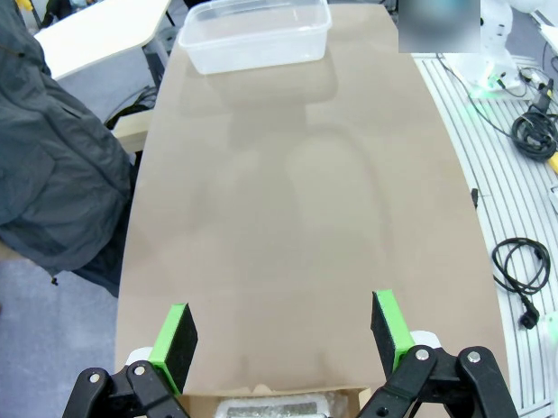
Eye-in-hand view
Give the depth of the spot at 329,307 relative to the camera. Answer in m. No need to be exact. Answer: 0.44 m
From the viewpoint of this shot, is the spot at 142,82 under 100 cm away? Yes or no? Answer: no
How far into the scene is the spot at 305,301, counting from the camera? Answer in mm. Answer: 450 mm
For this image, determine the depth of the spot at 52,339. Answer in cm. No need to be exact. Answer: 138 cm
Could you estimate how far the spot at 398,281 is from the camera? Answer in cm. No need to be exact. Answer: 45 cm
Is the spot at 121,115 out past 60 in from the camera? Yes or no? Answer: yes
